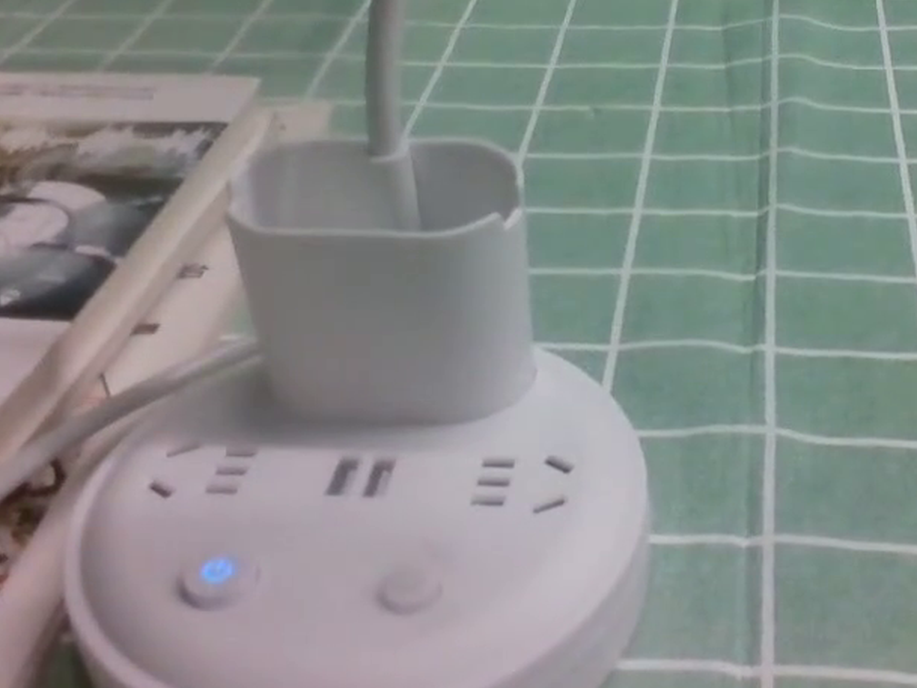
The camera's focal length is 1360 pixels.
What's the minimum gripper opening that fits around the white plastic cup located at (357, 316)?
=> I'd put it at 6.8 cm.
